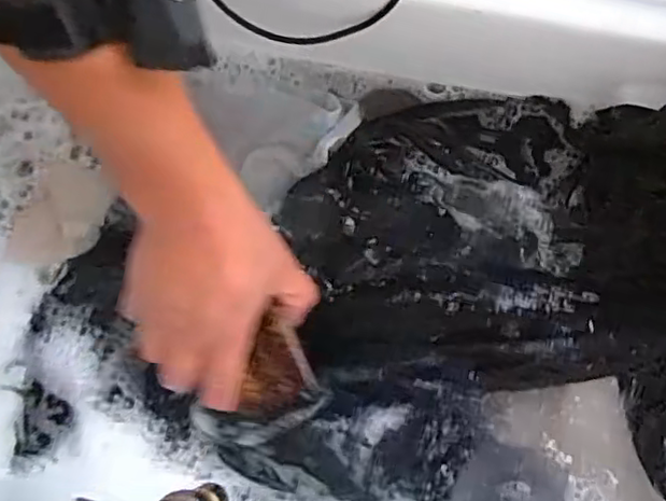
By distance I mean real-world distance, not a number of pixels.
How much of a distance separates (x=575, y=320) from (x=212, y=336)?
248 mm

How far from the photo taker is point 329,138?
0.55 m

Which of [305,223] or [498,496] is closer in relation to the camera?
[498,496]

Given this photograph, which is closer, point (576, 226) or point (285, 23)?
point (576, 226)

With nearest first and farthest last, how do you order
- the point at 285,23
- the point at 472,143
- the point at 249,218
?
the point at 249,218
the point at 472,143
the point at 285,23

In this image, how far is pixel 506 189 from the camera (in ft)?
1.69

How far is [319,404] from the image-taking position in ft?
1.62

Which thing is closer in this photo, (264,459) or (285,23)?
(264,459)

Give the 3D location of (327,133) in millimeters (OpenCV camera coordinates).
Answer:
(0, -96, 555)

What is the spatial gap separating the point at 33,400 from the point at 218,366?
0.520 ft

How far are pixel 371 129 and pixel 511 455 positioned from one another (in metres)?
0.27

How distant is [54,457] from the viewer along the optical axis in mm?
541

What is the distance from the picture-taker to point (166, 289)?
45.6 cm

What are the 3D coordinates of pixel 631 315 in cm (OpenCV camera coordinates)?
(21.6, 4.8, 45.6)

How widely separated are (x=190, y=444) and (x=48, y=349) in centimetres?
12.8

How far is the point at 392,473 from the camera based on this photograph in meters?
0.49

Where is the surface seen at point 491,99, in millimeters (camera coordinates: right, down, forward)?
(132, -124, 534)

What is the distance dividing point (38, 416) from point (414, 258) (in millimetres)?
291

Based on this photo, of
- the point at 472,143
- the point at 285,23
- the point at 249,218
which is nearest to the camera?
the point at 249,218

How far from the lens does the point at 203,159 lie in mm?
427

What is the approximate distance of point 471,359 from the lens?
0.49 meters

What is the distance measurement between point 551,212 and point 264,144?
0.25 m

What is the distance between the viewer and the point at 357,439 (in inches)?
18.90
